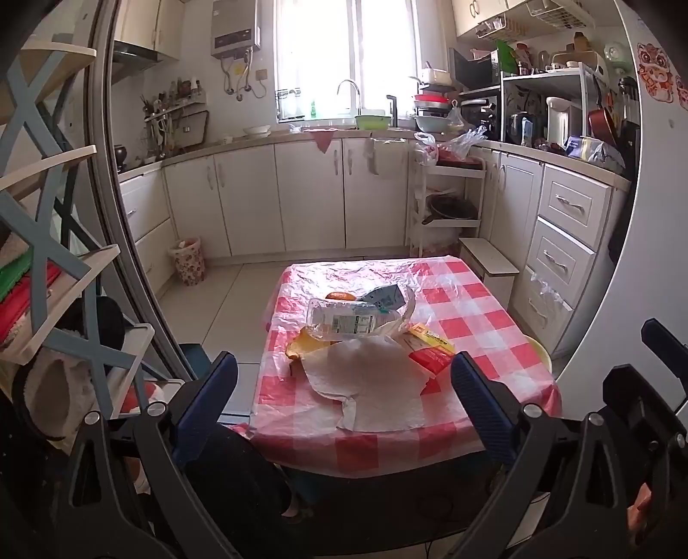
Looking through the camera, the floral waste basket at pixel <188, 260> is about 54 in away.
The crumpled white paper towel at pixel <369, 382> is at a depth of 14 in.
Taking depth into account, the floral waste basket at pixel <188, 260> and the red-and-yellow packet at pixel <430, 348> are 57 in apart.
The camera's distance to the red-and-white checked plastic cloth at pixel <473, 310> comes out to 20 in.
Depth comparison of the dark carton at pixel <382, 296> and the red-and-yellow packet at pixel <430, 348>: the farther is the dark carton.
